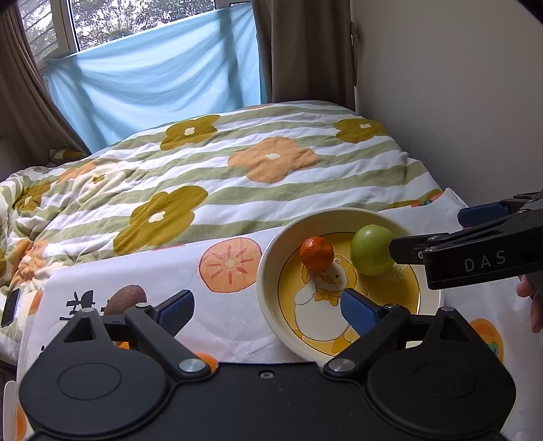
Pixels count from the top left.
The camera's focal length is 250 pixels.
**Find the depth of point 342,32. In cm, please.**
95.9

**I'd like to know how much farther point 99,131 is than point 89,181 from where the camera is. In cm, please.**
39.7

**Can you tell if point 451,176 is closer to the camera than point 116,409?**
no

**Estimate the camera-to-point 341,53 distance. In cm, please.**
106.0

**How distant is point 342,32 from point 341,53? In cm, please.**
13.2

